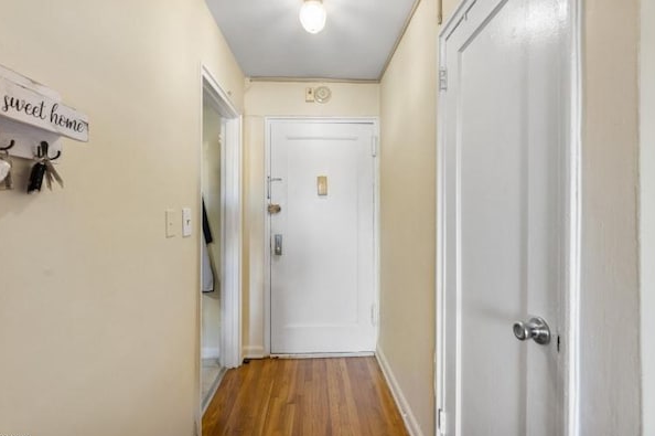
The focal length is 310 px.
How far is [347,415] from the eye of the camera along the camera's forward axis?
1863 millimetres

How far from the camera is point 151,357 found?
45.7 inches

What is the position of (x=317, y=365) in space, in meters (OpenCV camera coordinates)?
(-0.09, 1.15, 2.44)

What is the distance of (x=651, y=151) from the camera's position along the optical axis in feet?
1.78

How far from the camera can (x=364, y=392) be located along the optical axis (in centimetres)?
210

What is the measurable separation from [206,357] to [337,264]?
51.6 inches

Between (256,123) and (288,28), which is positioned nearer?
(288,28)

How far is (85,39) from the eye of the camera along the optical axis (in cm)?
82

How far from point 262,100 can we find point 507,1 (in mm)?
1999

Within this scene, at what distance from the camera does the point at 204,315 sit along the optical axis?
262cm

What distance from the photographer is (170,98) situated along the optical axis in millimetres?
1294

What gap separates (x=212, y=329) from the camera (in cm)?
260

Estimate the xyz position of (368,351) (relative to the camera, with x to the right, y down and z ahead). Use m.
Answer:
(0.34, 1.11, 2.62)

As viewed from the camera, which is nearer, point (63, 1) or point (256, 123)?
point (63, 1)

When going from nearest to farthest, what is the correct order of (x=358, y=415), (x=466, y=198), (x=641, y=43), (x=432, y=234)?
1. (x=641, y=43)
2. (x=466, y=198)
3. (x=432, y=234)
4. (x=358, y=415)

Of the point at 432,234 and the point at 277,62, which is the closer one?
the point at 432,234

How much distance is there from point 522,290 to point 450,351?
536 mm

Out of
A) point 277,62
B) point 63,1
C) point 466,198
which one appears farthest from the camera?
point 277,62

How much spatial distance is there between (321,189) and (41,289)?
1991 mm

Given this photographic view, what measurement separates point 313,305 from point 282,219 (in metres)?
0.75

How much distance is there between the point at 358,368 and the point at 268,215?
1383 millimetres

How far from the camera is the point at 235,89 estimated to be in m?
2.30

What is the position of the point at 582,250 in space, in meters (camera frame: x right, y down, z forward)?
(0.53, 0.07, 0.66)
